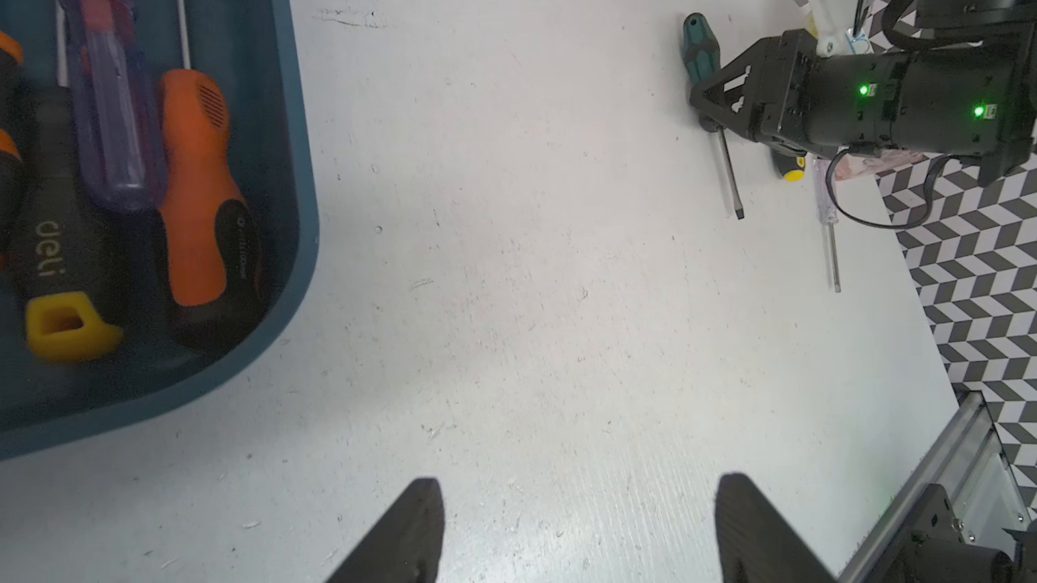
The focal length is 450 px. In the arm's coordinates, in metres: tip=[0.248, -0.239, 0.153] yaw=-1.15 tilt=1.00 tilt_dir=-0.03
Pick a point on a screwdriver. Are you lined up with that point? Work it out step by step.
Screwdriver: at (207, 244)
Spot straight below the gripper: (380, 451)
Gap right in the image ≈ -0.077 m
Gap up in the image ≈ 0.065 m
Image right, in the arm's axes = (cos(yaw), sin(yaw)) = (cos(-1.15), sin(-1.15)) = (0.408, -0.913)
Image up, in the arm's axes = (-sin(yaw), cos(yaw)) = (0.913, 0.408)
Move = gap right × image right + gap up × image up = -0.077 × (0.408, -0.913) + 0.065 × (0.913, 0.408) = (0.028, 0.097) m
Target = tip + move = (0.248, -0.239) + (0.028, 0.097) = (0.276, -0.142) m
Length of the move = √(0.028² + 0.097²) = 0.101 m
Lined up (within 0.02 m)? 0.101 ≥ 0.02, so no
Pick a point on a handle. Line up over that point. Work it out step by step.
Handle: at (64, 250)
Spot straight below the gripper: (380, 451)
Gap right in the image ≈ -0.113 m
Gap up in the image ≈ 0.059 m
Image right, in the arm's axes = (cos(yaw), sin(yaw)) = (cos(-1.15), sin(-1.15)) = (0.408, -0.913)
Image up, in the arm's axes = (-sin(yaw), cos(yaw)) = (0.913, 0.408)
Move = gap right × image right + gap up × image up = -0.113 × (0.408, -0.913) + 0.059 × (0.913, 0.408) = (0.008, 0.127) m
Target = tip + move = (0.248, -0.239) + (0.008, 0.127) = (0.256, -0.112) m
Length of the move = √(0.008² + 0.127²) = 0.127 m
Lined up to begin with (within 0.02 m)? 0.127 ≥ 0.02, so no
